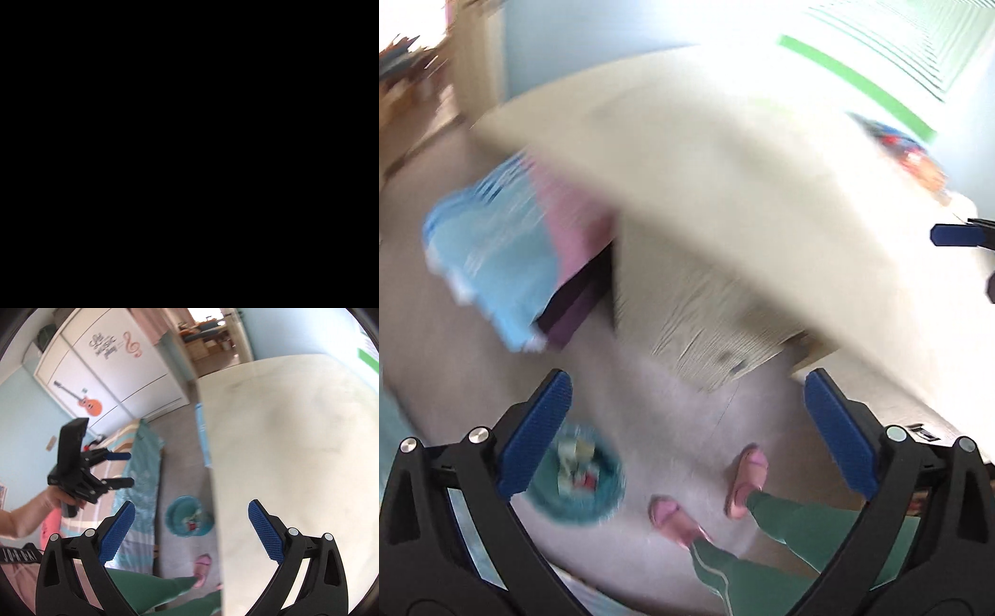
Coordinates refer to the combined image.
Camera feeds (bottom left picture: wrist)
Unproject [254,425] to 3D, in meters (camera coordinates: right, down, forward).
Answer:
(0.134, -0.080, 0.282)

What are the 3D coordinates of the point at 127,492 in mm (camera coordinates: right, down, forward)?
(-401, 186, 840)

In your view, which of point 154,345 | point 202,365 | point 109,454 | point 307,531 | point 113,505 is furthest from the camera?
point 202,365

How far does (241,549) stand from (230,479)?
0.120 m

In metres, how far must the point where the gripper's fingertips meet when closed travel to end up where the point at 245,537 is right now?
0.122

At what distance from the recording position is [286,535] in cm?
6.1

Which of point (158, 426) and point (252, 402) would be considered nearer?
point (252, 402)

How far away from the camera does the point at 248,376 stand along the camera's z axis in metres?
0.384

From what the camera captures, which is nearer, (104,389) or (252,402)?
(252,402)

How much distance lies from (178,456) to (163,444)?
0.190m

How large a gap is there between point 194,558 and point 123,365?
2.092m

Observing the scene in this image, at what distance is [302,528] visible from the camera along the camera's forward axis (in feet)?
0.488

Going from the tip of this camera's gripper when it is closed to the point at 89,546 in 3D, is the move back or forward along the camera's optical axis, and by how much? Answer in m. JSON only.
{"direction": "back", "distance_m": 0.078}

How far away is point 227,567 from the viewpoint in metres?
0.168

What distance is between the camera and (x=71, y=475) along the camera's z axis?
161 millimetres

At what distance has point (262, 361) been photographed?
40.7 cm

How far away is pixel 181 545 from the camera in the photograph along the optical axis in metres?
0.912

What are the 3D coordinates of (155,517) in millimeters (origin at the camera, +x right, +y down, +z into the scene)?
(-301, 460, 1123)

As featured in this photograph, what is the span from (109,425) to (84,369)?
1041mm

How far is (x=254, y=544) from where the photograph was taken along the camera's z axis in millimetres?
172

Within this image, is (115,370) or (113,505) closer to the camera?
(113,505)

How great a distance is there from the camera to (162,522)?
1.078m

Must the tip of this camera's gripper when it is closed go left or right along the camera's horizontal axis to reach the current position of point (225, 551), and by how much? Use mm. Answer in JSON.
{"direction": "right", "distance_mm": 50}

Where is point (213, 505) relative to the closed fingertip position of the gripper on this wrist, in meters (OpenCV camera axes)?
(0.156, 0.260, 0.854)

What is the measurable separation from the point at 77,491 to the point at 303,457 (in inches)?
14.60

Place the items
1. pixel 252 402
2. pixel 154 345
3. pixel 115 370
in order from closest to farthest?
pixel 252 402
pixel 154 345
pixel 115 370

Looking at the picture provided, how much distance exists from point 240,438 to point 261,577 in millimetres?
257
